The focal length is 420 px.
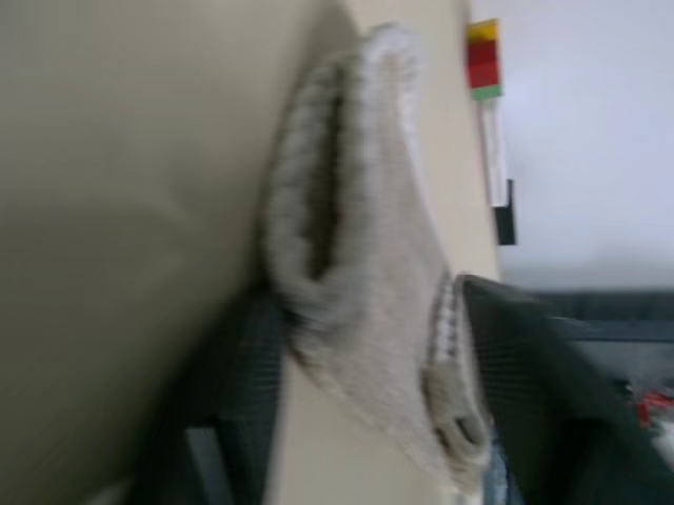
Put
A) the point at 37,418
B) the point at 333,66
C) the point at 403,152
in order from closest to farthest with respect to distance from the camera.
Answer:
1. the point at 37,418
2. the point at 333,66
3. the point at 403,152

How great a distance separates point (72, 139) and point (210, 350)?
0.135 ft

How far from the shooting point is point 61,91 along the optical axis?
0.060 meters

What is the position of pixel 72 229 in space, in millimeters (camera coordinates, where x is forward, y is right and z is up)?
(61, -40, 4)

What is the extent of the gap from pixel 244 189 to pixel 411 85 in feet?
0.354

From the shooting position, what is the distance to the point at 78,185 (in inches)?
2.46

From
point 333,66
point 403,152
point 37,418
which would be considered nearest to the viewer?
point 37,418

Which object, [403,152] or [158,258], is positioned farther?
[403,152]

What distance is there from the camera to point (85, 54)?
0.209ft

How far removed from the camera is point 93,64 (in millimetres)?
65

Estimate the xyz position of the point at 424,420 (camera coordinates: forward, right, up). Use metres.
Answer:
(0.175, 0.037, -0.071)

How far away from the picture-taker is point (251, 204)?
86 millimetres

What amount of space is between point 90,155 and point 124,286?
2.2 centimetres

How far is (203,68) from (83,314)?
49 millimetres

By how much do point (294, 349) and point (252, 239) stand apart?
2.5 cm

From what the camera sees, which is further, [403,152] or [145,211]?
[403,152]

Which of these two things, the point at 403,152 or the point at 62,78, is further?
the point at 403,152

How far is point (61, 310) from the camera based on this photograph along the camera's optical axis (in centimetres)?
6.0

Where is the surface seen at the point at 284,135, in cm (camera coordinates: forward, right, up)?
(9.7, -1.2, 2.8)

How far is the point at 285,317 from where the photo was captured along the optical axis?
0.086 m

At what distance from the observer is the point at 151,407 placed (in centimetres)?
7.1

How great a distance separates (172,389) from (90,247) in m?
0.028

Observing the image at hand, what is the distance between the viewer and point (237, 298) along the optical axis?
0.272ft
